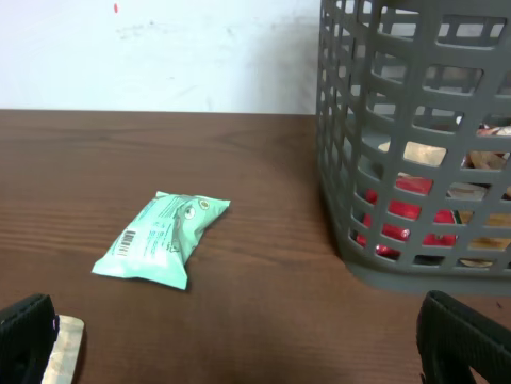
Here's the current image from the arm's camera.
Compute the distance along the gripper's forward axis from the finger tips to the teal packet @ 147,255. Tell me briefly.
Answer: 16.7cm more.
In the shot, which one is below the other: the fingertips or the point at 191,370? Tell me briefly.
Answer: The point at 191,370 appears below the fingertips in the shot.
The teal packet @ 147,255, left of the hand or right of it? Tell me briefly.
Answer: Looks like left.
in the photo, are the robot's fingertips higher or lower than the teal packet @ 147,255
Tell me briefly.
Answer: In the photo, the robot's fingertips appear lower than the teal packet @ 147,255.
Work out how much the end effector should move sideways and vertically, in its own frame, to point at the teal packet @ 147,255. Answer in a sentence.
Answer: You'd move 6.0cm to the left and 10.3cm down.
